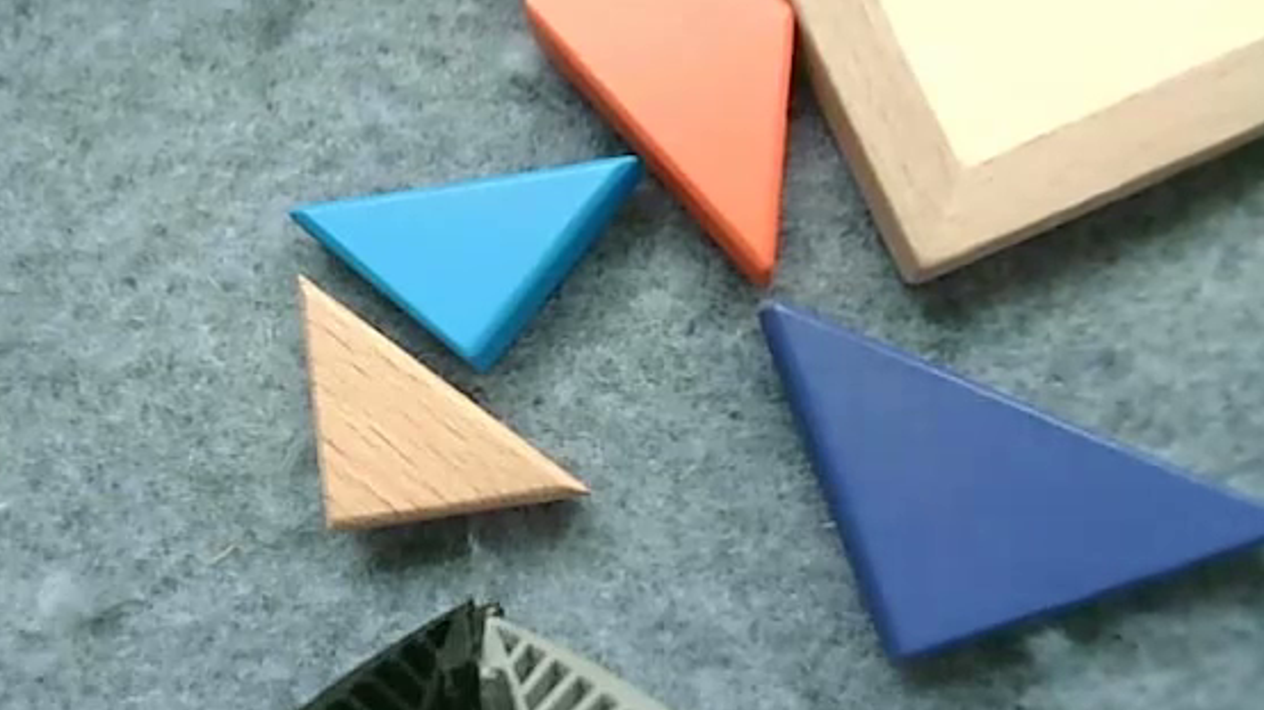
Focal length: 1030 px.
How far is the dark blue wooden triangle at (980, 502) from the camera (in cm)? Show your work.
True span ≈ 3.2 cm
Edges: (916, 658), (1021, 405)
Apparent span = sqrt((1021 - 916)^2 + (658 - 405)^2) = 274 px
Distance from the camera = focal length * true span / apparent span = 1030 * 3.2 / 274 = 12.0 cm
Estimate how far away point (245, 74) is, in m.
0.152
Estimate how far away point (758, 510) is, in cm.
13.5
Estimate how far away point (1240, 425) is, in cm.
12.7
